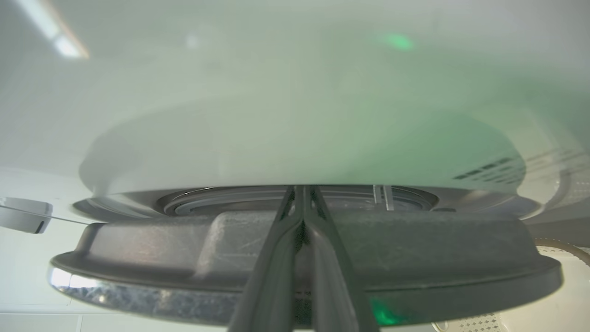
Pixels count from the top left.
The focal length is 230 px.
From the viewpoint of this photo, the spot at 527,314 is 37.1 cm away.
